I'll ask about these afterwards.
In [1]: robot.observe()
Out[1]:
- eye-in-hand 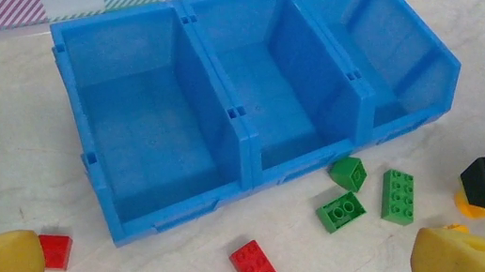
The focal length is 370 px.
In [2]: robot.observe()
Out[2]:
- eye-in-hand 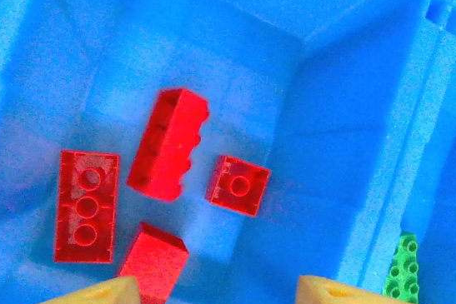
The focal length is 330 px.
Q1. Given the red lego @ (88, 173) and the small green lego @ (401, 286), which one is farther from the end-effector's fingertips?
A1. the small green lego

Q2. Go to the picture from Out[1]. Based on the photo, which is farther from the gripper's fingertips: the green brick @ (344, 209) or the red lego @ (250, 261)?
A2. the green brick

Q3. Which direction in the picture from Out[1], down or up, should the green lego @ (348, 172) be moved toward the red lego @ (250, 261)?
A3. down

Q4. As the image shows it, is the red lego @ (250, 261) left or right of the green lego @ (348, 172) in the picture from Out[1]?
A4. left

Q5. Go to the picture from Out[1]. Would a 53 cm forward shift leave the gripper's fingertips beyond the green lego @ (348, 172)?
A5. yes

